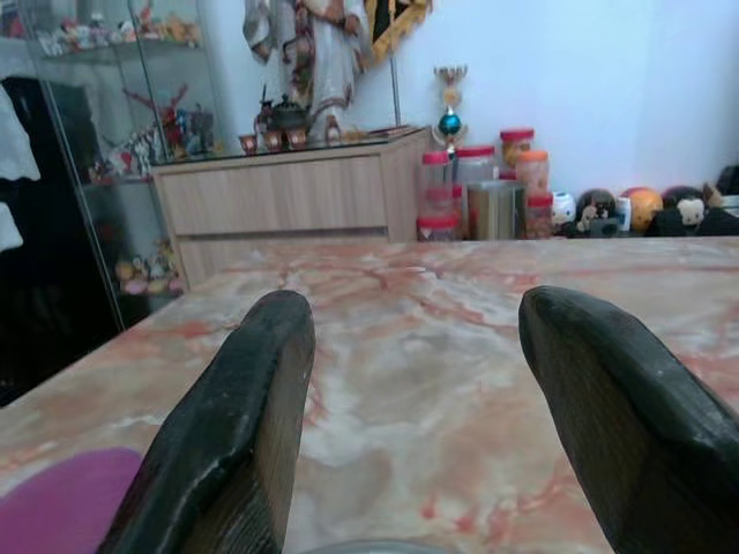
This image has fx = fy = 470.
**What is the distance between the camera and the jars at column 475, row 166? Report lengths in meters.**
About 1.318 m from the camera.

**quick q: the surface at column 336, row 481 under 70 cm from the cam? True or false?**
True

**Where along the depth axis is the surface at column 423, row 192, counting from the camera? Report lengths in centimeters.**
Its depth is about 122.5 cm.

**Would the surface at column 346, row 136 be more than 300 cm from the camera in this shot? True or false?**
False

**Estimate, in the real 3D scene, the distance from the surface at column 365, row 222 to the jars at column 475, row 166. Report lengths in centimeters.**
About 48.2 cm, straight-line.

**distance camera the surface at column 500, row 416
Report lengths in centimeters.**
It's roughly 36.4 cm from the lens.

